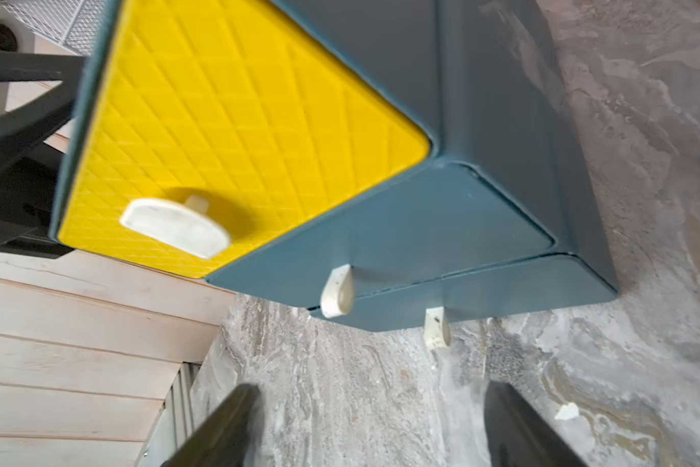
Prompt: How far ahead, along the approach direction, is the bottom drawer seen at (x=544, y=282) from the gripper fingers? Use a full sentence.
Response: Only counting the approach direction, the bottom drawer seen at (x=544, y=282) is forward of the fingertip plane by 6.7 cm.

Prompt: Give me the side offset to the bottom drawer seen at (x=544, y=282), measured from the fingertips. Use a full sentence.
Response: Measured sideways from the fingers, the position of the bottom drawer seen at (x=544, y=282) is 7.8 cm to the right.

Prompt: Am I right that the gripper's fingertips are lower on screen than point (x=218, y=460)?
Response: No.

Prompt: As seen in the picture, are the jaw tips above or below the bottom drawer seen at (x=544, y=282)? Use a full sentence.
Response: The jaw tips appear below the bottom drawer seen at (x=544, y=282) in the picture.

